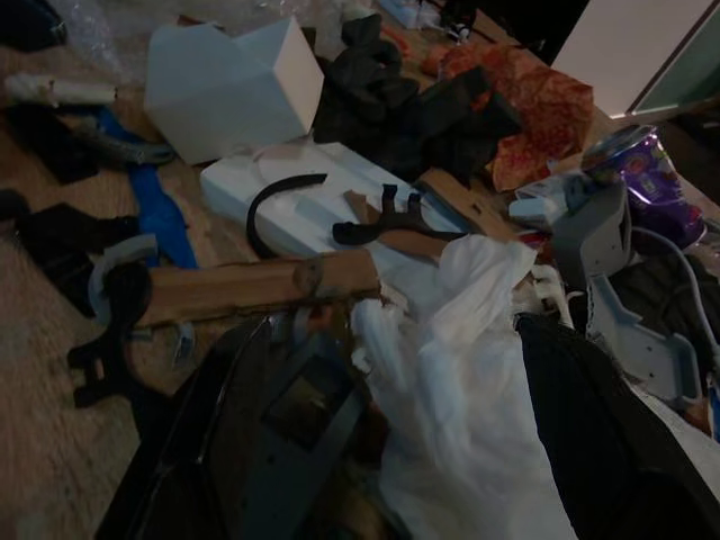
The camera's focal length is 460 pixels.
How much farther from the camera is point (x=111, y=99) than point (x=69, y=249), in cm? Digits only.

7.5

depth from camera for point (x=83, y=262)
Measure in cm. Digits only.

23.6

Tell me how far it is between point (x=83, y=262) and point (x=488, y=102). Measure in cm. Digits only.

26.9

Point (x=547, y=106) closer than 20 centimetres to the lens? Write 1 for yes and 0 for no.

0

